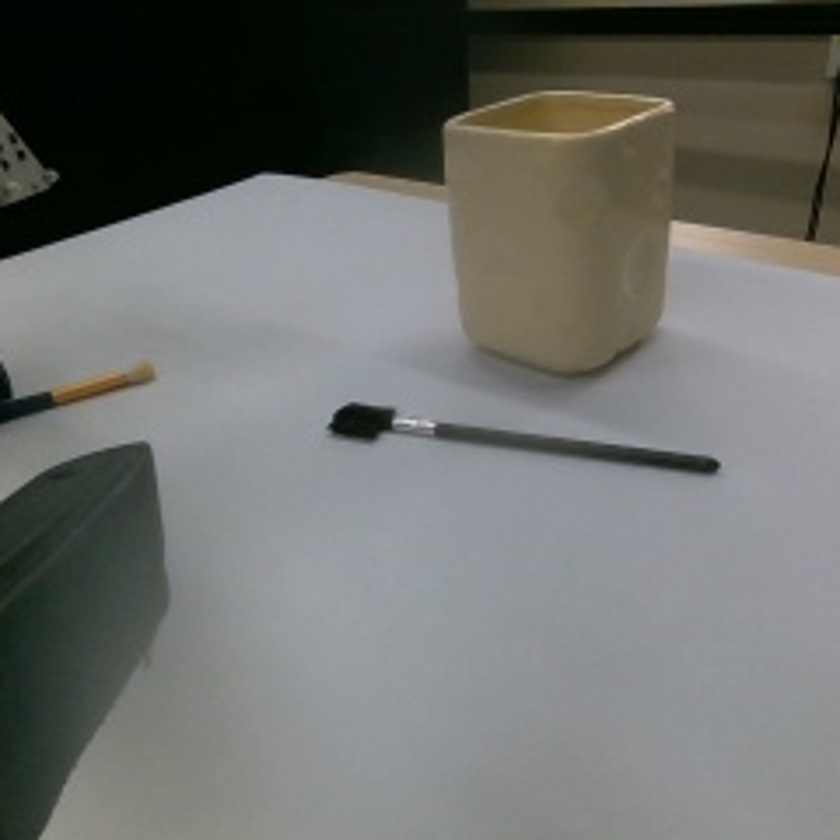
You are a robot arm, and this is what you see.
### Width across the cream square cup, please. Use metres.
0.098m.

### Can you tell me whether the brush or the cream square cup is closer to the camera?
The cream square cup.

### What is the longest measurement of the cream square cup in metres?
0.138m.

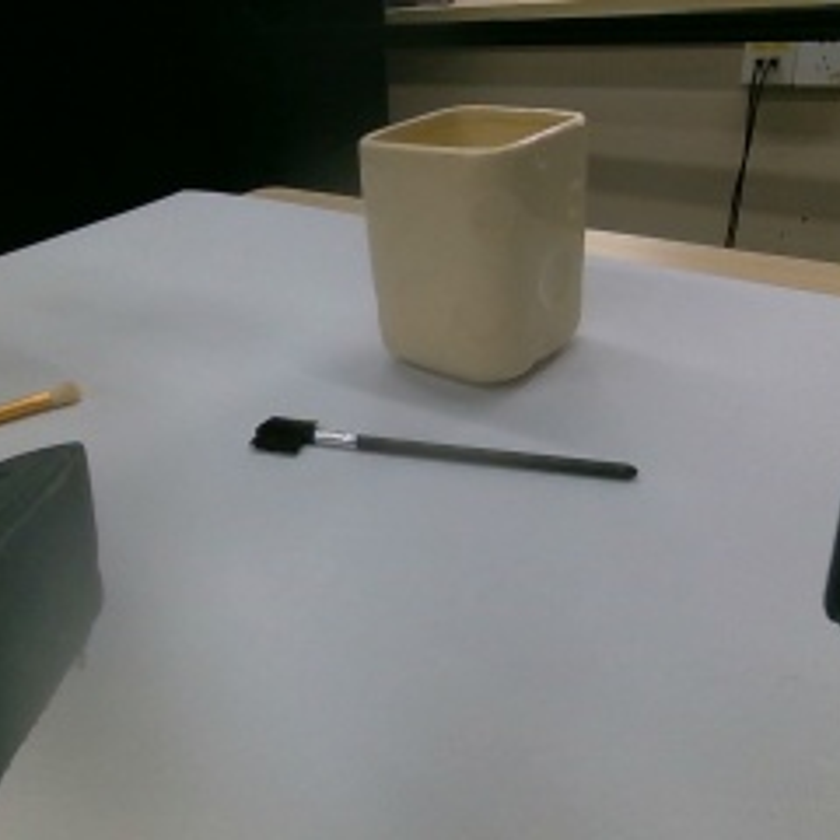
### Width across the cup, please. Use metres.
0.098m.

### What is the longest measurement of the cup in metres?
0.138m.

